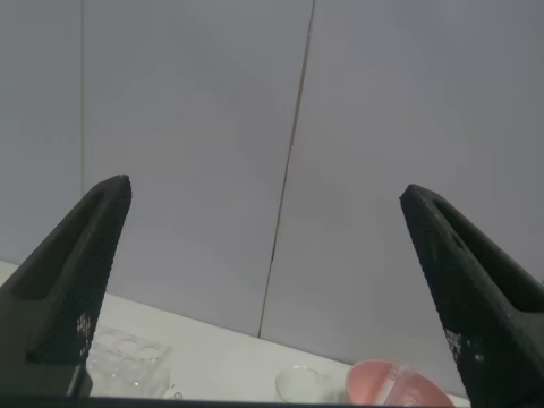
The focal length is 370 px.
lens-to-surface at column 364, row 70 distance (cm): 54.6
est. distance the surface at column 257, row 22 to the surface at column 364, row 70 (cm): 17.4
the surface at column 204, row 93–the surface at column 526, row 387 distance (cm): 59.2
camera range to the surface at column 440, row 128 (cm): 54.8
est. distance the surface at column 440, row 128 to the surface at column 473, row 142 (cm): 4.8
the surface at column 257, row 22 distance from lens (cm): 55.5
far object the surface at column 473, row 142 vs the surface at column 401, row 309: surface at column 401, row 309
the surface at column 204, row 93 z distance from camera (cm): 60.0
